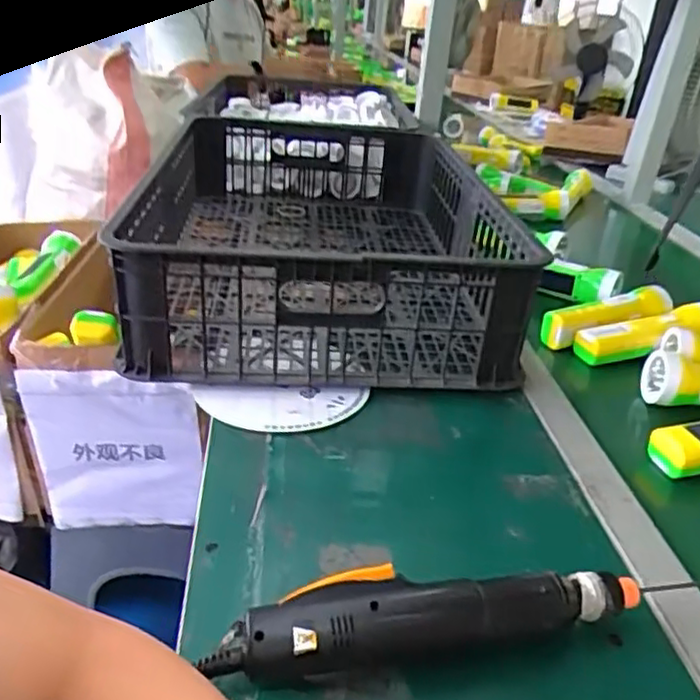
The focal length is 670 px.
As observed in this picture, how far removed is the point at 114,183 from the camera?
1128mm

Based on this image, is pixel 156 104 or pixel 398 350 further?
pixel 156 104

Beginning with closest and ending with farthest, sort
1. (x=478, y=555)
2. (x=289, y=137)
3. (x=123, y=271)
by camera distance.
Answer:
1. (x=478, y=555)
2. (x=123, y=271)
3. (x=289, y=137)

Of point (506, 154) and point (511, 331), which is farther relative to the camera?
point (506, 154)

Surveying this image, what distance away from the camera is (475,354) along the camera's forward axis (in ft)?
2.298

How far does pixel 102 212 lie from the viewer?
1.144 m

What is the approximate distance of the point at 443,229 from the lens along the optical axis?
0.989 meters

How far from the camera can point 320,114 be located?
1.418 metres

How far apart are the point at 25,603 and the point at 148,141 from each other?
0.939m

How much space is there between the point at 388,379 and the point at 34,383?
0.367 metres

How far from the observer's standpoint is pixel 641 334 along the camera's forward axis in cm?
76.1

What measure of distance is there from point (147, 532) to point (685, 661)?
59.3 cm

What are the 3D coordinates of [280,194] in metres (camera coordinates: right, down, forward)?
(-0.114, -0.256, 1.101)

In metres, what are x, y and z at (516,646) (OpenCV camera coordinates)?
(0.096, 0.171, 0.386)

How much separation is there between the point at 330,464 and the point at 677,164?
1474mm

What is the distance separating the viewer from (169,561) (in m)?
0.807

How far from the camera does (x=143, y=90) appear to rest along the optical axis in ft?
3.652

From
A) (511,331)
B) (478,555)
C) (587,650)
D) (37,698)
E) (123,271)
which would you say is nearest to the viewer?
(37,698)

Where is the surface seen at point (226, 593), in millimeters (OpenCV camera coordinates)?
(-79, 156, 429)

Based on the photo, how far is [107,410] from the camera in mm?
712

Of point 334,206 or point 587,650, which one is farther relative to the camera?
point 334,206

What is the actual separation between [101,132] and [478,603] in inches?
40.06

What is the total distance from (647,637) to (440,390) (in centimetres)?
28.4
